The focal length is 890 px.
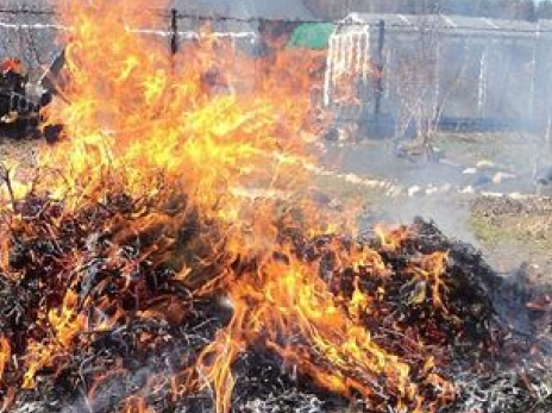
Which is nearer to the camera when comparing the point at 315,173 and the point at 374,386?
the point at 374,386

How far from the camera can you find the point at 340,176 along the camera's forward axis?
42.6 feet

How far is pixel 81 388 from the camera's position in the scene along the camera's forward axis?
4.05m

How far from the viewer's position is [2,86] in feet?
54.6

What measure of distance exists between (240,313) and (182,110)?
155cm

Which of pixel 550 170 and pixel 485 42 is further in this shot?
pixel 485 42

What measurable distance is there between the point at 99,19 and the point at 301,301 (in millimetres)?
2560

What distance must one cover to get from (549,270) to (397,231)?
2.48 m

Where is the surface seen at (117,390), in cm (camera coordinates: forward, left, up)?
(406, 73, -84)

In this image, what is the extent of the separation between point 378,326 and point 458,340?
568 mm

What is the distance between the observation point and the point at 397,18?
24.5 meters

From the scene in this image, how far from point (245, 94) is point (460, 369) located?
2.91 meters

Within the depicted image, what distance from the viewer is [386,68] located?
21.4m

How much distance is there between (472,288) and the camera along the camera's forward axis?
5.50 meters

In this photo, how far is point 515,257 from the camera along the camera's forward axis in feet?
27.0

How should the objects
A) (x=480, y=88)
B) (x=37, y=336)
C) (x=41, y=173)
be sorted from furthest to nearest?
(x=480, y=88)
(x=41, y=173)
(x=37, y=336)

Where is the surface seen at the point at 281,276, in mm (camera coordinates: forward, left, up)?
(4854, -29, -383)

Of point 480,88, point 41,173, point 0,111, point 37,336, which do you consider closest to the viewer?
point 37,336

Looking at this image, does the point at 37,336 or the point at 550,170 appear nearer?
the point at 37,336

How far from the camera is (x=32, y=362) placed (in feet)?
13.7

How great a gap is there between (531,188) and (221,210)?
7.73m

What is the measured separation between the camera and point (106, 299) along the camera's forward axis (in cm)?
441

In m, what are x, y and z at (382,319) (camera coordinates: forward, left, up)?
(5.00, -0.60, -0.63)
